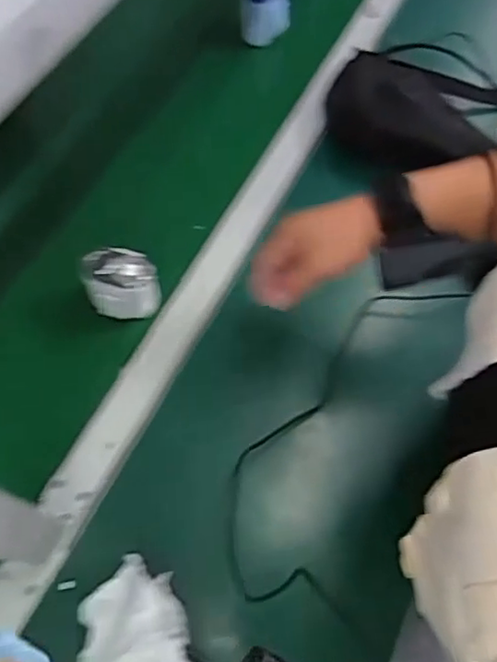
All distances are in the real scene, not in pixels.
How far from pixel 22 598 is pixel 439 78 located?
0.746m

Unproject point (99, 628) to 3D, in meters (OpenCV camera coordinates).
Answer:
(-0.123, 0.238, 0.540)

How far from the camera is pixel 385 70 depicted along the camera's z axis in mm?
755

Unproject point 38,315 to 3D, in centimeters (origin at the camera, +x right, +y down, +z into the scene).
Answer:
(-22.5, -2.2, 65.4)

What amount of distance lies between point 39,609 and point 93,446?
142 mm

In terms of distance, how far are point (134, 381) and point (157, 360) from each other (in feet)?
0.111

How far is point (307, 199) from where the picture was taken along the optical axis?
0.728m

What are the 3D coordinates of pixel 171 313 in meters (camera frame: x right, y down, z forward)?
(-0.087, -0.025, 0.686)

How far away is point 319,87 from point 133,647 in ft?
2.207

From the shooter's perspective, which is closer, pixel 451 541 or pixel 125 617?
pixel 451 541

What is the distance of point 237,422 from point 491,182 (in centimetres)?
37.8

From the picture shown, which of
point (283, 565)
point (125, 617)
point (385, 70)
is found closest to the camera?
point (125, 617)

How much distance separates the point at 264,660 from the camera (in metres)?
0.323

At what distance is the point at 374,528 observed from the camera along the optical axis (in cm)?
65.1

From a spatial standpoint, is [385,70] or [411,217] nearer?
[411,217]

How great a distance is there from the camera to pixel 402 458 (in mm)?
662

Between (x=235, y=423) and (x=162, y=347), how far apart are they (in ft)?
0.390

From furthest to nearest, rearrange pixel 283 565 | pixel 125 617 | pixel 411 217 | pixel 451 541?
1. pixel 283 565
2. pixel 125 617
3. pixel 411 217
4. pixel 451 541

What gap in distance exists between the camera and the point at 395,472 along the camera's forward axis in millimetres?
660

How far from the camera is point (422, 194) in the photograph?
0.484 metres

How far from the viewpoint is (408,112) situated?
2.386 feet

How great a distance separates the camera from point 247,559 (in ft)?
2.128
